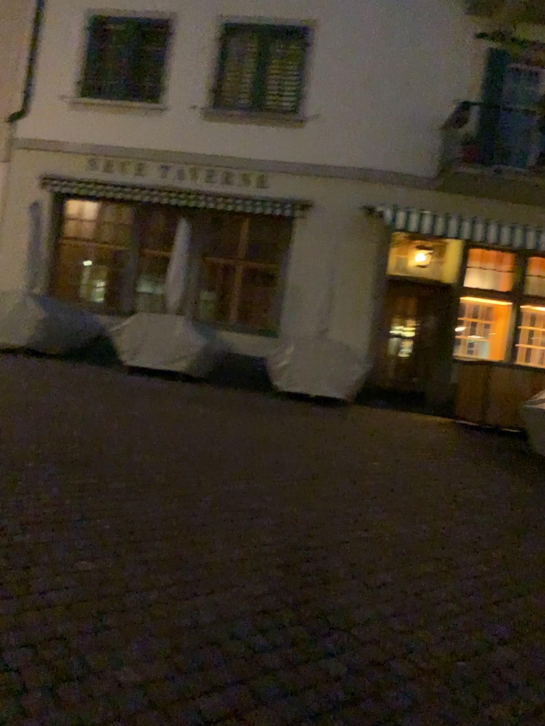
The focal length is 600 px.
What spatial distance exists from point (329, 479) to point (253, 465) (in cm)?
61

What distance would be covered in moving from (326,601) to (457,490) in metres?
2.49

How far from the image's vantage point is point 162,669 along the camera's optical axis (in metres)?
2.05

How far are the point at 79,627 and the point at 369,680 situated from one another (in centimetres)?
107

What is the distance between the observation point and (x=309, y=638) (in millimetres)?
2377

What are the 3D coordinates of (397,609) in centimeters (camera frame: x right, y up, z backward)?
(57, -115, -272)

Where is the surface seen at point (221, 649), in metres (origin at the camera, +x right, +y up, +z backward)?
(-0.18, -1.08, -2.21)

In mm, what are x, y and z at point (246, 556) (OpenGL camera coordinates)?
(-124, -1014, -3051)

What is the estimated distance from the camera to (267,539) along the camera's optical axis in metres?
3.31

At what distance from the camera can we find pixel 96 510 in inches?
131

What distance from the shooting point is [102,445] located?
456cm

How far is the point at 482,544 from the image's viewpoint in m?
3.73

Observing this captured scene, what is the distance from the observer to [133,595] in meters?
2.49

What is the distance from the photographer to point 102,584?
8.34 ft

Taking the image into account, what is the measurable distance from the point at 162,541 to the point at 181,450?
5.87 ft

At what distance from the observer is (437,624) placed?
264cm
